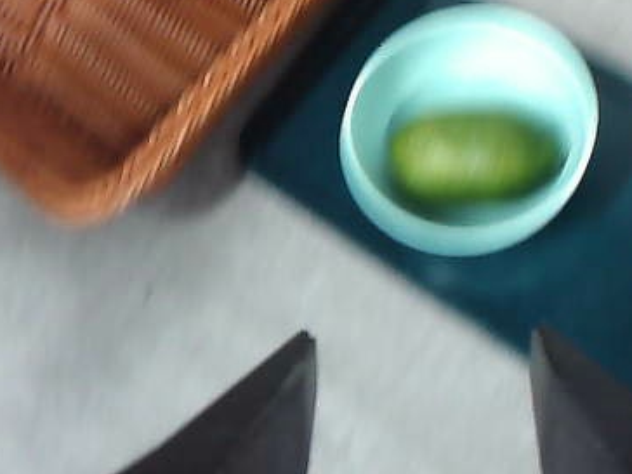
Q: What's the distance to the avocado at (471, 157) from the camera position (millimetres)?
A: 358 millimeters
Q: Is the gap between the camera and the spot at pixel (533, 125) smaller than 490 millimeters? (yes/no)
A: yes
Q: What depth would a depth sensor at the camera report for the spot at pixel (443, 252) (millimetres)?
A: 375 millimeters
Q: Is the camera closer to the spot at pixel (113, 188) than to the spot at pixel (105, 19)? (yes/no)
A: yes
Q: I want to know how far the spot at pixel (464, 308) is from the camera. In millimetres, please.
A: 392 millimeters
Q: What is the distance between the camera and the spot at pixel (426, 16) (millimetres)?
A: 441 millimeters
